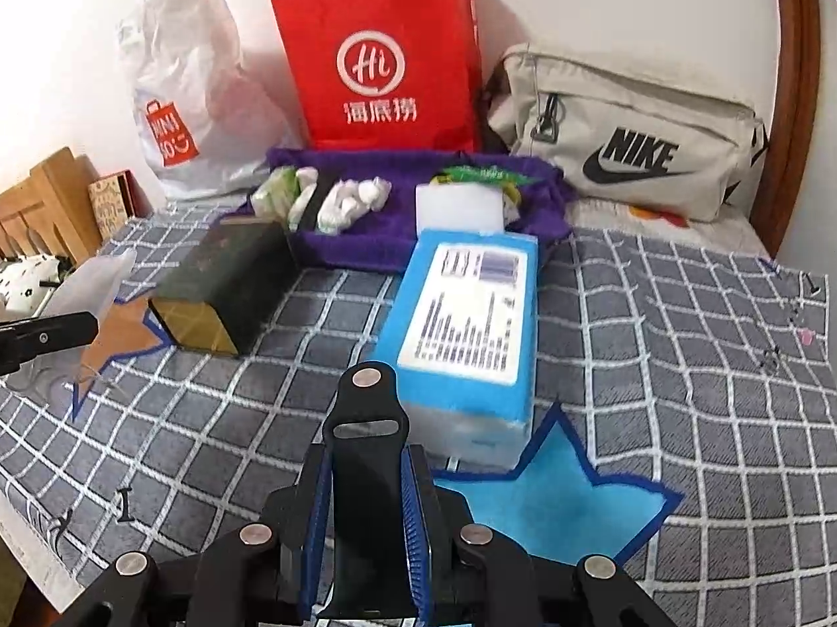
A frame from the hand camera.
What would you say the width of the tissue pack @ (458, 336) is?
approximately 3.5 inches
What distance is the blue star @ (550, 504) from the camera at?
approximately 7.9 inches
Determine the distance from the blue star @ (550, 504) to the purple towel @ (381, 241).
approximately 9.6 inches
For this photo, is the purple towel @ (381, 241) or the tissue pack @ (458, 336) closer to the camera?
the tissue pack
